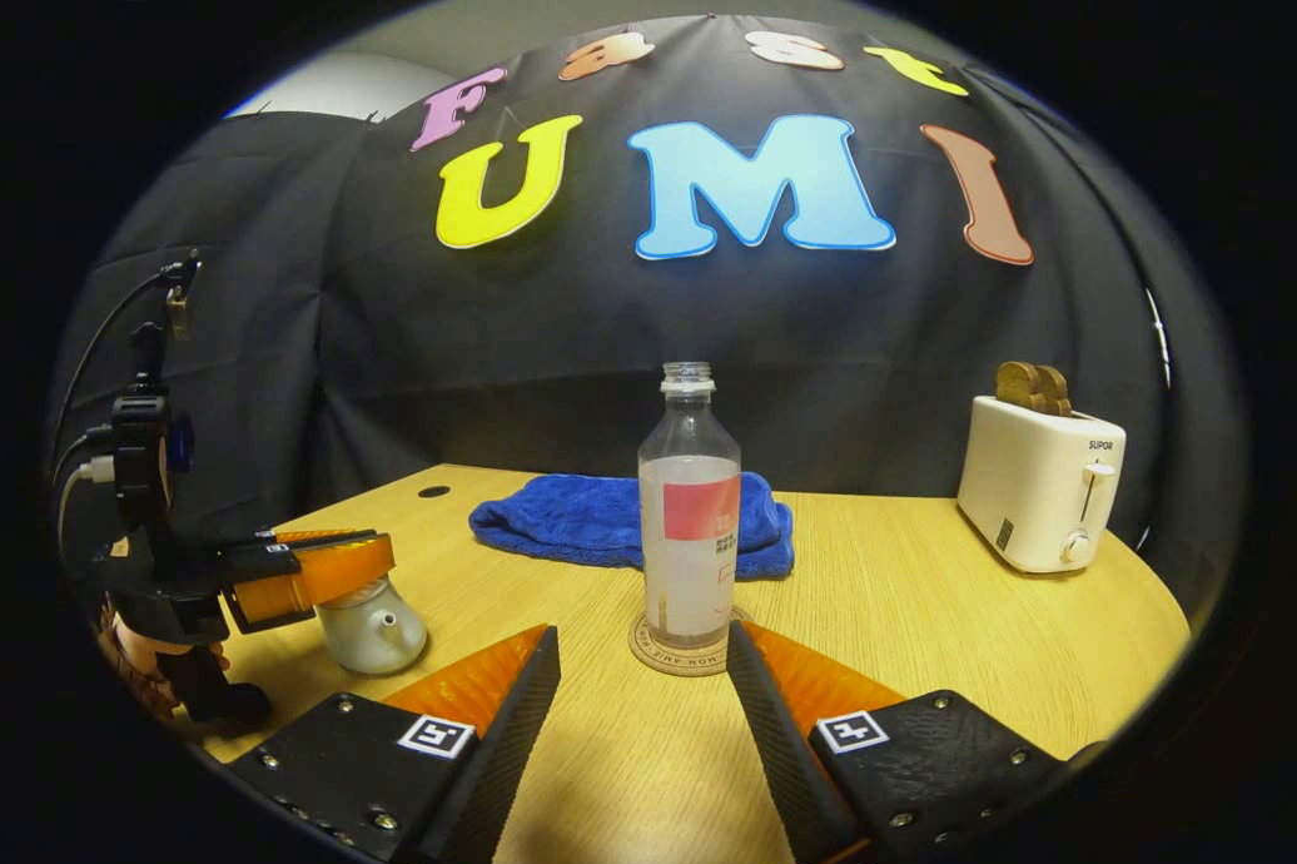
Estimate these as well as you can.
the depth move for the blue cloth at pixel x=567, y=521 to reach the round cork coaster at pixel x=684, y=661, relative to the camera, is closer
the bottle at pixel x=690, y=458 is the destination; in depth from the camera, the blue cloth at pixel x=567, y=521 goes closer
Sliding the round cork coaster at pixel x=684, y=661 over to the blue cloth at pixel x=567, y=521 would move it in the image in this vertical direction: up.
Vertical direction in the photo, the bottle to the round cork coaster at pixel x=684, y=661: down.
